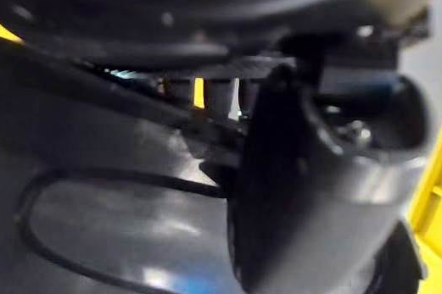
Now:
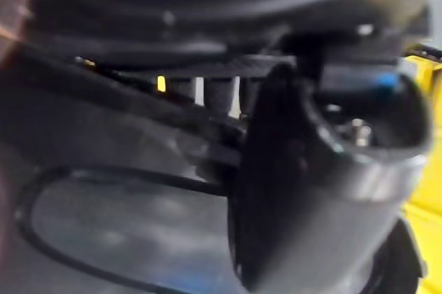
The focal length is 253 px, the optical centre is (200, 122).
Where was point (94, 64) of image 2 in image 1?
on the gripper
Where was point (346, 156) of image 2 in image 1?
on the gripper
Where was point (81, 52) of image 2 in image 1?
on the gripper
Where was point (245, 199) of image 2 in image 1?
on the gripper
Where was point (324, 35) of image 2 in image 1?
on the gripper
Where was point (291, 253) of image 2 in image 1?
on the gripper
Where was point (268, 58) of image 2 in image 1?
on the gripper
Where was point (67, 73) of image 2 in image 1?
on the gripper
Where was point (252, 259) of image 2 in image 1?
on the gripper
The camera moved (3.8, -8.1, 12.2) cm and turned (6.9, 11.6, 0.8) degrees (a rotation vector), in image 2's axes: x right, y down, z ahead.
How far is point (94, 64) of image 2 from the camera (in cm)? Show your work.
Match in image 1: it moves with the camera, so can't triangulate
Depth ≈ 8.1 cm
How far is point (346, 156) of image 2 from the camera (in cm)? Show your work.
Match in image 1: it moves with the camera, so can't triangulate
Depth ≈ 4.6 cm
